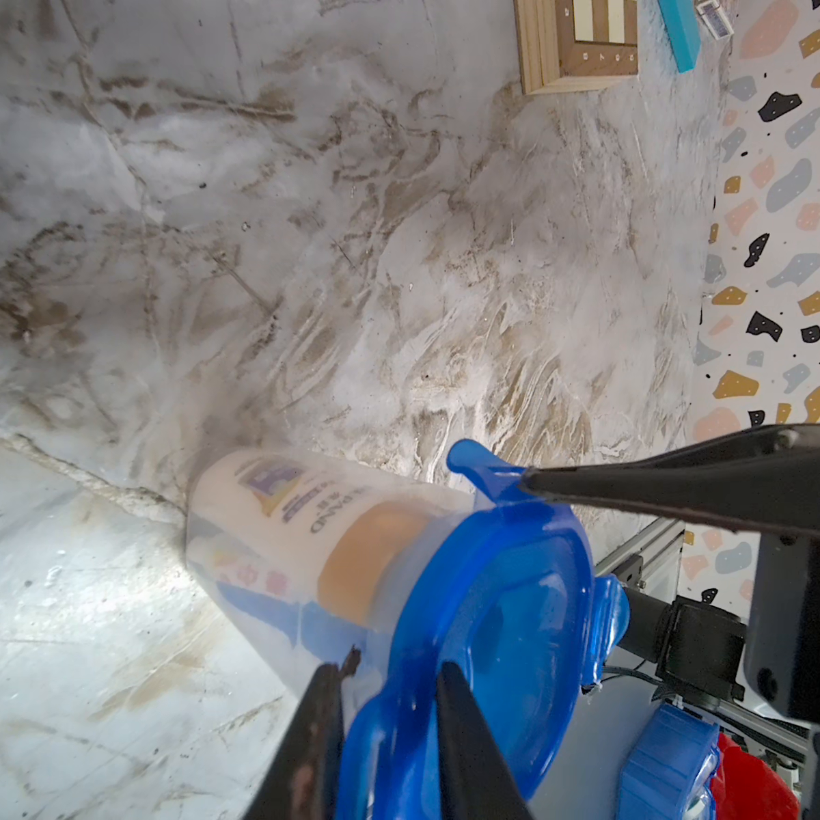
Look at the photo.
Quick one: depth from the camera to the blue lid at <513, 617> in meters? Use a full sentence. In camera coordinates, the blue lid at <513, 617> has a depth of 0.122 m.
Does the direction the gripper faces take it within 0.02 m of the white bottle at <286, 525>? No
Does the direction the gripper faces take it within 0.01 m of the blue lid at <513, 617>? No
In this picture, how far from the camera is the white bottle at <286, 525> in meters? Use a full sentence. The z-distance from the camera to the white bottle at <286, 525> is 0.146 m.
